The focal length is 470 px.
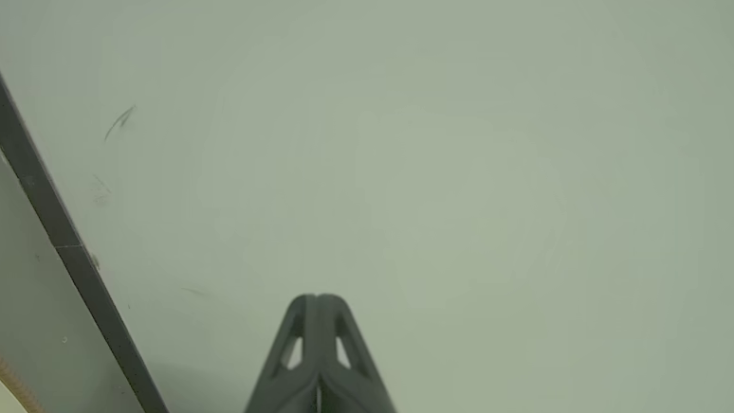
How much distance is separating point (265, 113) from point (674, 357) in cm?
59.1

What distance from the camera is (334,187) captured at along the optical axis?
56.6 centimetres

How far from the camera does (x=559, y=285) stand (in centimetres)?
57.6

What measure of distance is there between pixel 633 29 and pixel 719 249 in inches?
10.43

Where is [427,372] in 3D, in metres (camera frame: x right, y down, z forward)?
(0.085, 0.236, 0.647)

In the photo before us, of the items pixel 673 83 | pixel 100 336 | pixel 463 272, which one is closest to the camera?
pixel 673 83

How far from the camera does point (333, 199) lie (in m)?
0.573

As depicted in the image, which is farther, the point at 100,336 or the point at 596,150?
the point at 100,336

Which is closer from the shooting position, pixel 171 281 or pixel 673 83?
pixel 673 83

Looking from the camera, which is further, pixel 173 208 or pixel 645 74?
pixel 173 208

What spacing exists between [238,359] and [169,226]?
0.253m

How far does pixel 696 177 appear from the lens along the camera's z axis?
50.9 centimetres

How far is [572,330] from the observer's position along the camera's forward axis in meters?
0.600

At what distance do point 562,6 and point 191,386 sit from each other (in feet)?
2.463

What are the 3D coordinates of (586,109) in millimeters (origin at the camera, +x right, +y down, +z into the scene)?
(222, -97, 497)

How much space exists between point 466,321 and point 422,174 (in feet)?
0.680

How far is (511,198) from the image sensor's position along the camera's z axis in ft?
1.775

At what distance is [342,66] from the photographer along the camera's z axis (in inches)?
19.76

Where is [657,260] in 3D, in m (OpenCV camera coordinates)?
(0.331, 0.062, 0.548)

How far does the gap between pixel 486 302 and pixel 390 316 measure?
0.127m

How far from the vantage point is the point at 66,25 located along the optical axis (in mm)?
478

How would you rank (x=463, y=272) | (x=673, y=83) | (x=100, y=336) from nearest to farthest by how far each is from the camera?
(x=673, y=83) → (x=463, y=272) → (x=100, y=336)

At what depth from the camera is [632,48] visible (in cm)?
47.2
